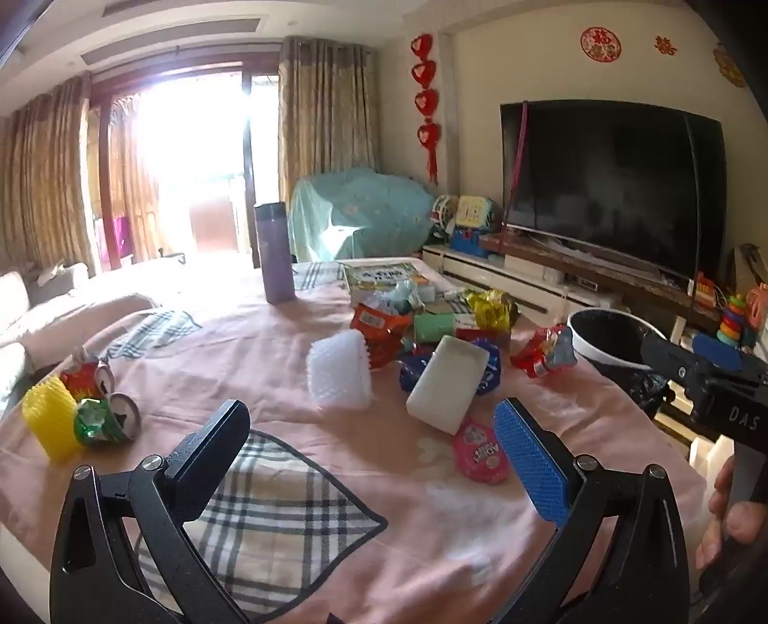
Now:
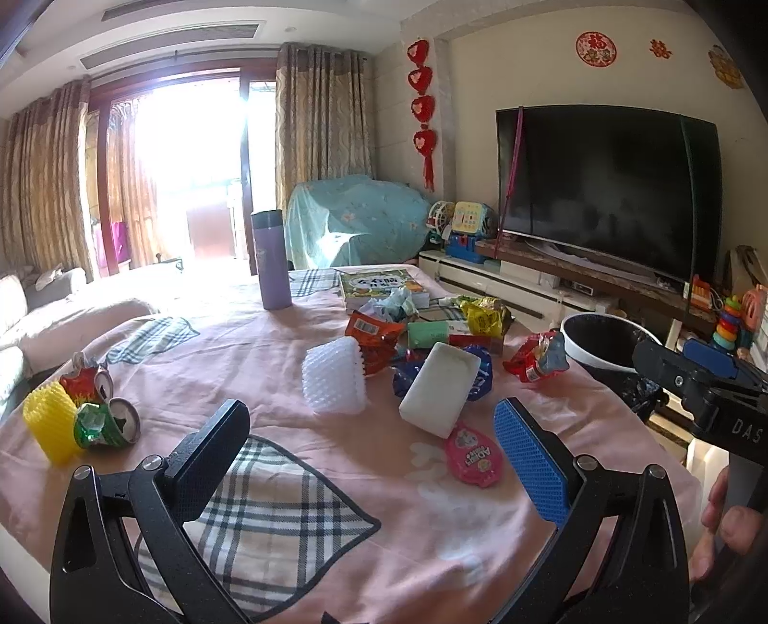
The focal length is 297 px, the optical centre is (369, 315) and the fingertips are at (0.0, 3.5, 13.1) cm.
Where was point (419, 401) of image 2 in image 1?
[426, 396]
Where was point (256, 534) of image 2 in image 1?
[259, 533]
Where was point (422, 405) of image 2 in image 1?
[429, 400]
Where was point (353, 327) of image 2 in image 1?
[358, 320]
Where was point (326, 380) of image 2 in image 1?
[331, 375]
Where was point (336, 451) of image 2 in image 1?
[341, 447]
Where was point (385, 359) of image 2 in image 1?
[391, 353]
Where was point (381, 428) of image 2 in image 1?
[387, 424]
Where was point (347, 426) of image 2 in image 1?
[352, 421]
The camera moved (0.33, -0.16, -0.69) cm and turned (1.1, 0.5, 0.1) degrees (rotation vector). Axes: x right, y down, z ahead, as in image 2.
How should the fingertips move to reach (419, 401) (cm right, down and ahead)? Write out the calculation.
Same point in image 1: (426, 396)
Lens distortion: small
With the camera's turn undone = (426, 396) rotated by (-1.1, -0.5, -0.1) degrees = (424, 402)
Parallax in x = 424 - 419 = 5 px, too small to triangulate
Depth by eye ~ 24.6 cm
Right of the camera ~ 4.3 cm
Down from the camera ~ 7.4 cm
Offset = (right, down, depth) - fingertips = (4.3, 7.4, 24.6) - (0.0, 3.5, 13.1) = (4.3, 3.9, 11.5) cm
Between the fingers? no
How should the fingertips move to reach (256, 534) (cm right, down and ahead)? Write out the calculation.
Same point in image 1: (259, 533)
Lens distortion: too large to triangulate
Depth by eye ~ 16.2 cm
Right of the camera ~ -8.3 cm
Down from the camera ~ 16.1 cm
Offset = (right, down, depth) - fingertips = (-8.3, 16.1, 16.2) - (0.0, 3.5, 13.1) = (-8.3, 12.6, 3.1) cm
Between the fingers? no
